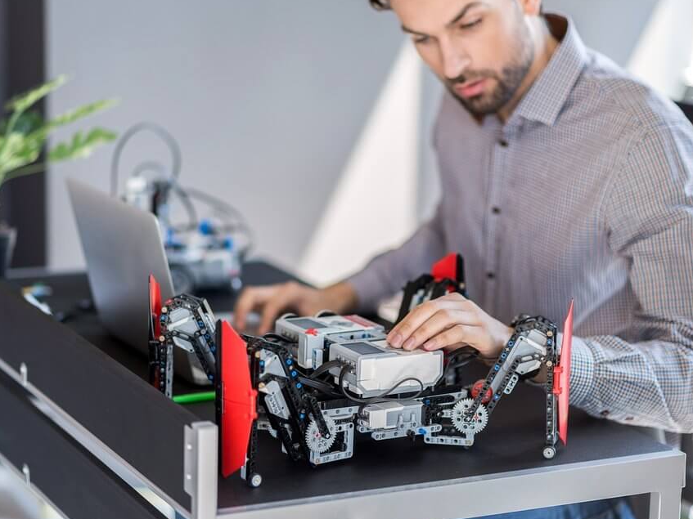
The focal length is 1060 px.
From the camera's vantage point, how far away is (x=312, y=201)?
356 centimetres

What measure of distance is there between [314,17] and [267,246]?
0.77 metres

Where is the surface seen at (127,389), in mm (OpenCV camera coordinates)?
(-238, 141, 1145)

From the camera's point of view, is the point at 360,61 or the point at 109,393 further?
the point at 360,61

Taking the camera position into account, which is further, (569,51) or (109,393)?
(569,51)

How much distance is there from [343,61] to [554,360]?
8.14ft

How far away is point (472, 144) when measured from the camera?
74.8 inches

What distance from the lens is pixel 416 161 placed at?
3.71 metres

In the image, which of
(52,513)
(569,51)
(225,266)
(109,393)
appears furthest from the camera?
(52,513)

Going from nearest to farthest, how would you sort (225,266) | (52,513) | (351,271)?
(225,266)
(52,513)
(351,271)

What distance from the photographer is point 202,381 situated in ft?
4.69

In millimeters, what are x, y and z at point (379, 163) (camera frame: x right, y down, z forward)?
(113, -330, 3646)

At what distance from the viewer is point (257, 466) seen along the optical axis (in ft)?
3.66

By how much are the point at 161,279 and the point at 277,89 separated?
2116 millimetres

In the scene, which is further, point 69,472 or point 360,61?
point 360,61

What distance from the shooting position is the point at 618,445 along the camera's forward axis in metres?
1.23

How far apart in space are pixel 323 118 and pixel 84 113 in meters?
1.46

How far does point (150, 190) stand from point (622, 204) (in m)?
1.16

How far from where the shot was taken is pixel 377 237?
3.72 metres

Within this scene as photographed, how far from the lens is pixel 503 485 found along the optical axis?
3.66ft

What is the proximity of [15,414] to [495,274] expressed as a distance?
82 centimetres

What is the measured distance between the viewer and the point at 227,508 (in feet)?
3.29

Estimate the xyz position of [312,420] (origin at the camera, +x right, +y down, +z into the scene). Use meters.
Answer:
(-0.04, 0.17, 1.09)
